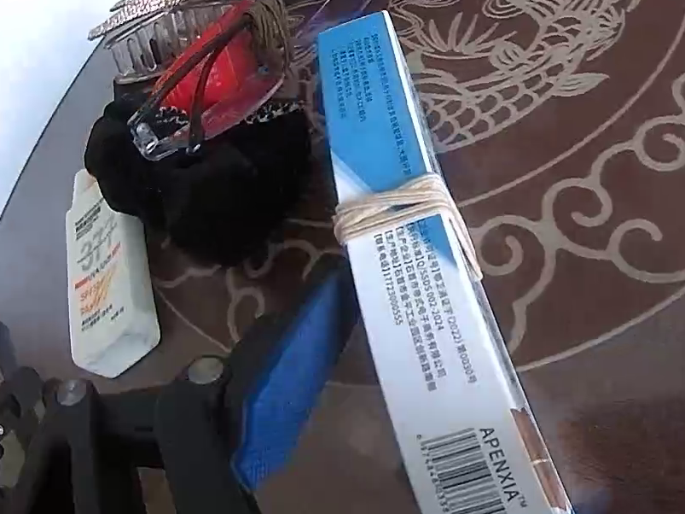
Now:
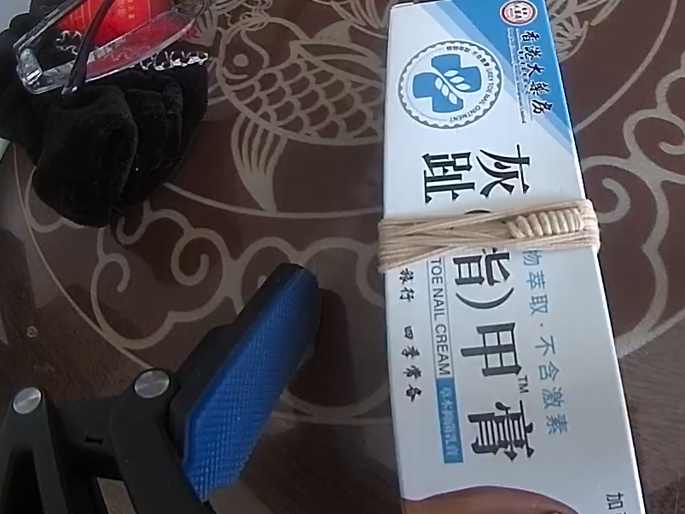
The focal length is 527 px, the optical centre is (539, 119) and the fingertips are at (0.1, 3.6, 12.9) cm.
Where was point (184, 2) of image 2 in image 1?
[270, 62]
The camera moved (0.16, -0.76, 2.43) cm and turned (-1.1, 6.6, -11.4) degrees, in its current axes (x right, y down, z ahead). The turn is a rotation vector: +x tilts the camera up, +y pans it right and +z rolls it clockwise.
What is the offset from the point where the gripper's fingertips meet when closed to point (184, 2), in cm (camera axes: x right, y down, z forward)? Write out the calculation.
Same point in image 1: (270, 62)
Lens distortion: too large to triangulate
Depth by eye ≈ 13.6 cm
Right of the camera ≈ -11.2 cm
Down from the camera ≈ -3.7 cm
Offset = (right, down, depth) - fingertips = (-11.2, -3.7, 13.6) - (0.1, 3.6, 12.9) = (-11.3, -7.3, 0.7) cm
Is that point where the fingertips would close? no
